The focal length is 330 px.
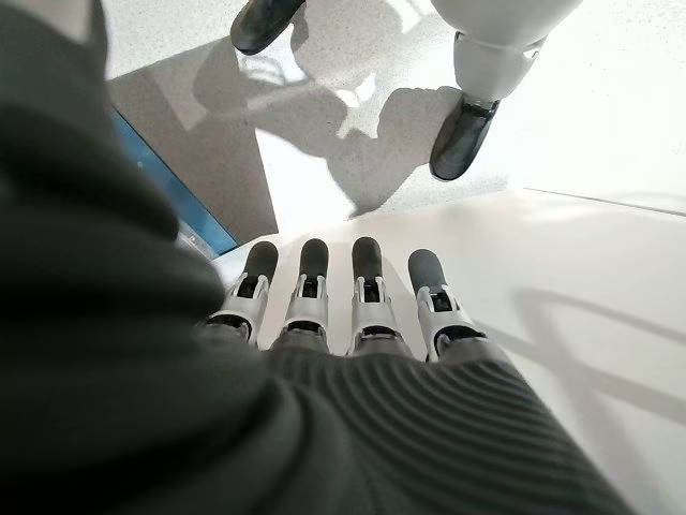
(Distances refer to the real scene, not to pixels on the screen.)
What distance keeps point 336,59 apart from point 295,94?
8.3 centimetres

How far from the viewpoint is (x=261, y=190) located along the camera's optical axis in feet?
2.034

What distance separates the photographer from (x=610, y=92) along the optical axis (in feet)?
1.640

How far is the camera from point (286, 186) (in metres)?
0.611

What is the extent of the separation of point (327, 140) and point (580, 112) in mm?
380

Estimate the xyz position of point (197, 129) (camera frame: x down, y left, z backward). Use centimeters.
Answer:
(-19.0, 21.5, -59.7)

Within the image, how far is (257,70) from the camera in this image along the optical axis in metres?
0.544

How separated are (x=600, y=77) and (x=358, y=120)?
34.5cm

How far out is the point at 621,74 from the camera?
489mm

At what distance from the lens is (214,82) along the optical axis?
1.830 feet

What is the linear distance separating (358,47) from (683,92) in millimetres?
468

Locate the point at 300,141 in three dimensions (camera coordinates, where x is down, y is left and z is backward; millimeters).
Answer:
(-167, 34, -583)

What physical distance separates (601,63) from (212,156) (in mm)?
609

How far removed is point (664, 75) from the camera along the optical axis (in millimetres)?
485

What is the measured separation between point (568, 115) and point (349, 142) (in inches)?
12.86

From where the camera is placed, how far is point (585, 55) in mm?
484

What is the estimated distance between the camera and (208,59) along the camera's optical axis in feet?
1.781

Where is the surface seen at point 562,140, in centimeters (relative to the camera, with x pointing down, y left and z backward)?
(-15.0, -37.3, -53.1)
